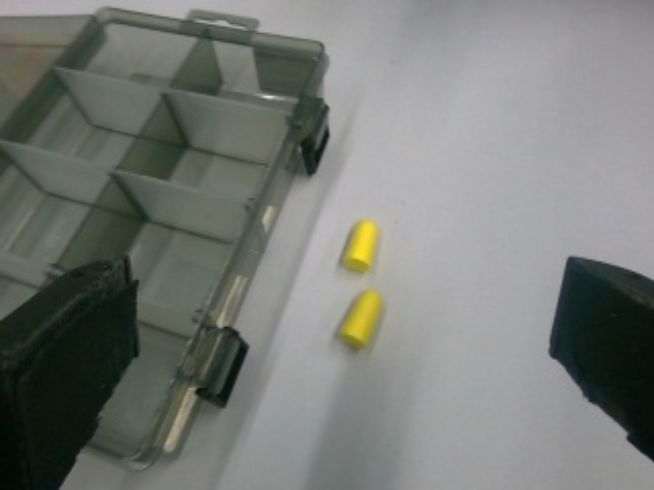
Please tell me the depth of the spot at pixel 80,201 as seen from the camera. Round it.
22cm
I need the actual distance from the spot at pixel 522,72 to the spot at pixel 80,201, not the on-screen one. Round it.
26cm
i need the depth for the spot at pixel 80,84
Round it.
22cm
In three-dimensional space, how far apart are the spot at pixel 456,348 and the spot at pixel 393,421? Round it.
4cm
